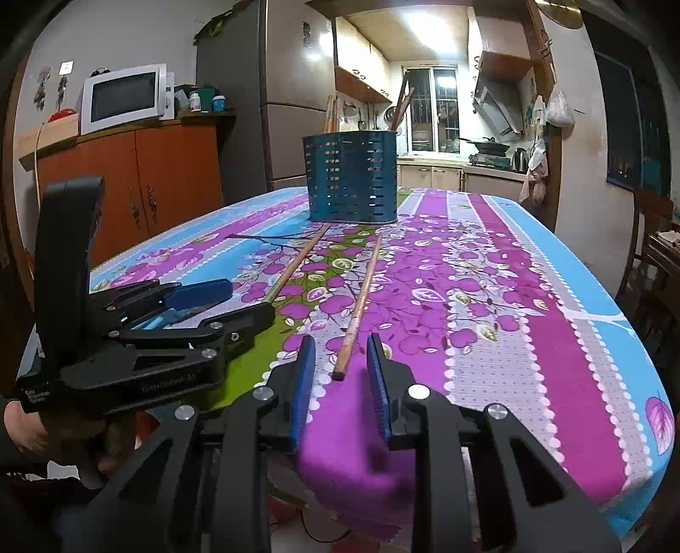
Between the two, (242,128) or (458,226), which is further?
(242,128)

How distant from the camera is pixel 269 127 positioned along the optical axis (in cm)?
91.6

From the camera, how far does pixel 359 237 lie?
33.2 centimetres

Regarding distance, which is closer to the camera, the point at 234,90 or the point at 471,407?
the point at 471,407

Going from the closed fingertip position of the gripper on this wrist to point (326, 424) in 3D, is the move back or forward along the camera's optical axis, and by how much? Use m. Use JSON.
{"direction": "back", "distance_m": 0.024}

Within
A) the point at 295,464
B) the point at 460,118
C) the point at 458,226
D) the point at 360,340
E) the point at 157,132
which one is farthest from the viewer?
the point at 460,118

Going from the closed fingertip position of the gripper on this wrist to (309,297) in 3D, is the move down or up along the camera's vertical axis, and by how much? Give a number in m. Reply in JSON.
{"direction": "up", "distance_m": 0.024}

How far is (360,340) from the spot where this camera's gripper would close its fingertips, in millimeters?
30

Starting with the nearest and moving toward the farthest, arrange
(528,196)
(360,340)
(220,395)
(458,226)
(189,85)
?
(220,395)
(360,340)
(458,226)
(189,85)
(528,196)

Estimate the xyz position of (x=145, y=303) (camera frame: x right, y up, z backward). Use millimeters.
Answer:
(-139, -16, -147)

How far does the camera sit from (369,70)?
212.9 cm

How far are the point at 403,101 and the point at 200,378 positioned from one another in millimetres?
425

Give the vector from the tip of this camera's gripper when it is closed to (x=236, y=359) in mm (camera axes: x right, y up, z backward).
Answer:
(-65, -11, -16)

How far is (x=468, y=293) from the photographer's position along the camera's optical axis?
7.68 inches

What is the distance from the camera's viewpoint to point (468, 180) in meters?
1.47

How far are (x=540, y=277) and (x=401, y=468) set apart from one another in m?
0.23

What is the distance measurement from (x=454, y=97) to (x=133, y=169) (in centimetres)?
371.7

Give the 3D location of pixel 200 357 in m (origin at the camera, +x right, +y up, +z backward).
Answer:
(-0.063, -0.034, -0.101)

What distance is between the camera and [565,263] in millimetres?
237

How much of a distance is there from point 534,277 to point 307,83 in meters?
1.31

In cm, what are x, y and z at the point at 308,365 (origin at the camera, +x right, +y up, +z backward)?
(-1.3, -3.4, -10.2)

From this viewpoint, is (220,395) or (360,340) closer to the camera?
(220,395)

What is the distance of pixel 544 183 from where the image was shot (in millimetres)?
1085

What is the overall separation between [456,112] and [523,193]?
2394mm

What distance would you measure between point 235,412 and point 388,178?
14.04 inches

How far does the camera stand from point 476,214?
438mm

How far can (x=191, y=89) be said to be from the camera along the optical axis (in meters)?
0.82
